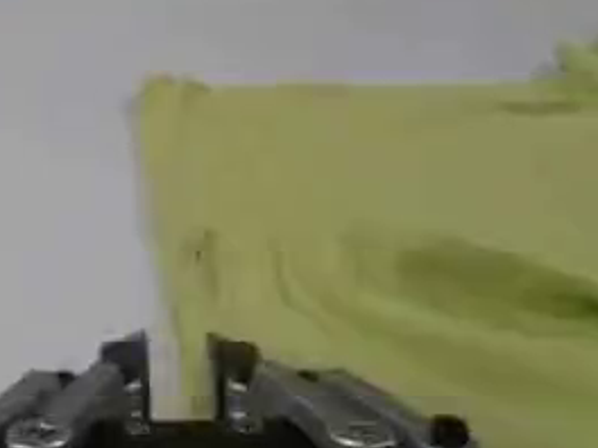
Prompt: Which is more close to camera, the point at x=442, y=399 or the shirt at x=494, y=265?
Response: the point at x=442, y=399

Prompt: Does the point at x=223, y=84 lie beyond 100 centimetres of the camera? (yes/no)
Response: no

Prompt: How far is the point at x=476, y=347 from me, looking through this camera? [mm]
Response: 311 millimetres

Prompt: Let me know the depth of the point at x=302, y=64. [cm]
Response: 53.3 centimetres

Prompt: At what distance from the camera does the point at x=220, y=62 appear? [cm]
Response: 52.5 centimetres

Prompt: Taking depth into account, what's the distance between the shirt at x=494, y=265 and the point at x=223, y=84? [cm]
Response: 21.9 centimetres

